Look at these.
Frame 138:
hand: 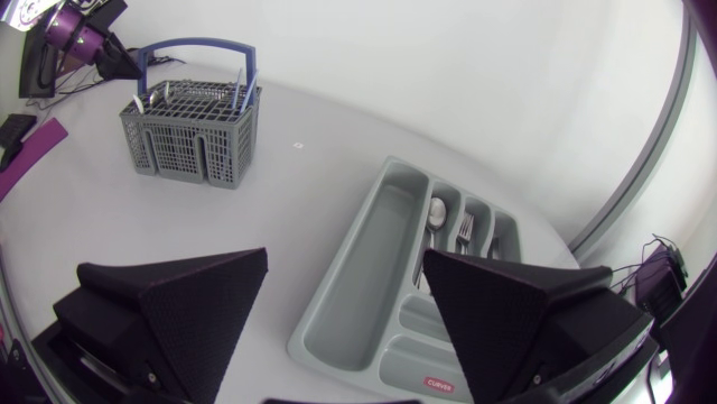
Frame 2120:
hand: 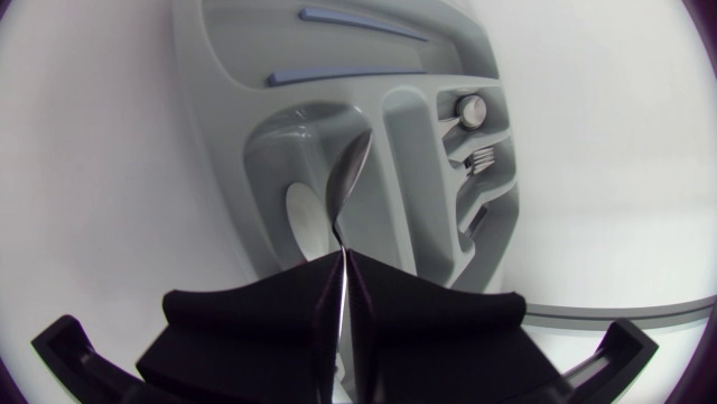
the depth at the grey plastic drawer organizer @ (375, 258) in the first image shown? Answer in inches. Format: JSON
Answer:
{"value_in": 13.8}
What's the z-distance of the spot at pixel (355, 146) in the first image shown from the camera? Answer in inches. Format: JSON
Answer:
{"value_in": 22.0}
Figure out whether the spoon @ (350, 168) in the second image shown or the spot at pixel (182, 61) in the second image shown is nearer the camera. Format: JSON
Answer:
{"value": "spot at pixel (182, 61) in the second image shown"}
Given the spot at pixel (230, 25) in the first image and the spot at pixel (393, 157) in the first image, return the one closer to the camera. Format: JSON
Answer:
{"value": "spot at pixel (393, 157) in the first image"}
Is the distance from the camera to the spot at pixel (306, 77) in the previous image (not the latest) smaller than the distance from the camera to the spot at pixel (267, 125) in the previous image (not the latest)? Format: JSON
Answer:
{"value": false}
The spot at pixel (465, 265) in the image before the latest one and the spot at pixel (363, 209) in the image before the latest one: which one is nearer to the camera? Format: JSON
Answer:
{"value": "spot at pixel (465, 265) in the image before the latest one"}
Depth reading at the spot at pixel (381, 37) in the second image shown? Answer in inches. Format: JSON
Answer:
{"value_in": 7.3}
